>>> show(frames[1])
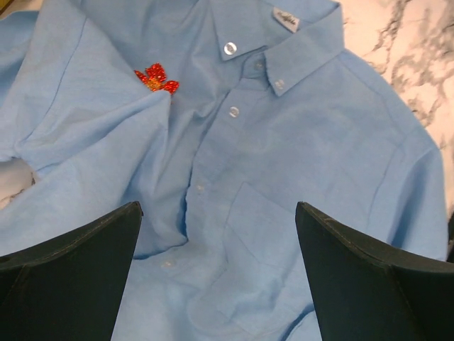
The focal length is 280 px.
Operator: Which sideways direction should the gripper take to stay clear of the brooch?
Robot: right
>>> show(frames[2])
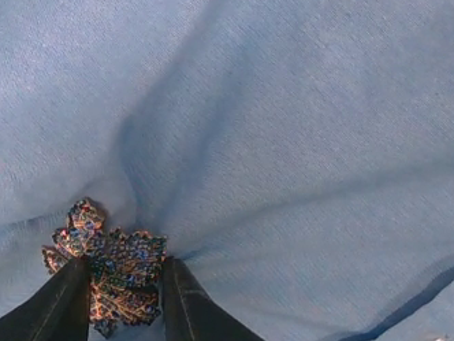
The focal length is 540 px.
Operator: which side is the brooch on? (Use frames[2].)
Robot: left
